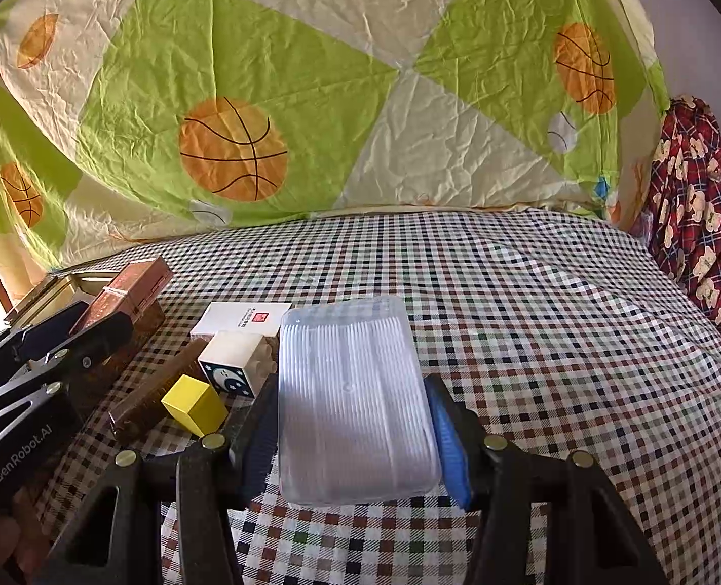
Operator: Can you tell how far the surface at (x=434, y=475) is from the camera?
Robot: 84 millimetres
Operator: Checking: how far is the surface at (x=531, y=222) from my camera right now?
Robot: 383 millimetres
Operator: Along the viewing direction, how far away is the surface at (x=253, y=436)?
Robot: 76 millimetres
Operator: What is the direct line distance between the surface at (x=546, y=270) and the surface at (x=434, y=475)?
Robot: 278 millimetres
